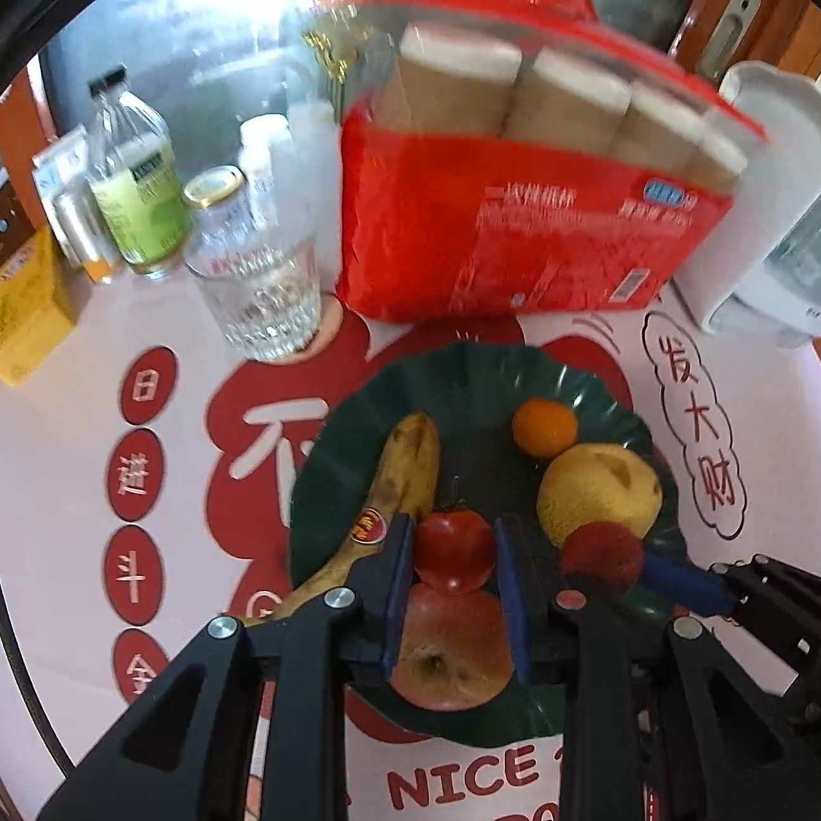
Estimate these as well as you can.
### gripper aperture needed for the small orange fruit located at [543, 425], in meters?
0.039 m.

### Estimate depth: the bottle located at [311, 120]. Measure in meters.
0.186 m.

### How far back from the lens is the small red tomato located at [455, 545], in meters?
0.114 m.

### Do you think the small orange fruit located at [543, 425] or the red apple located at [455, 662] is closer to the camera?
The red apple.

